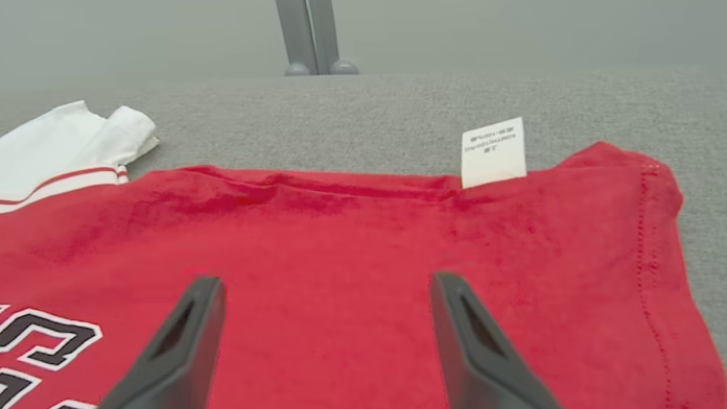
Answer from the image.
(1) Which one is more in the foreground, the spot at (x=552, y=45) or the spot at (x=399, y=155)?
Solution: The spot at (x=399, y=155) is the nearer one.
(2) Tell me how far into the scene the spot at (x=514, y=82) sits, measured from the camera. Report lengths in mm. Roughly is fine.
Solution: 355 millimetres.
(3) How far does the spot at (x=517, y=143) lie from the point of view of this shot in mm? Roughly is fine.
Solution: Maybe 229 millimetres.
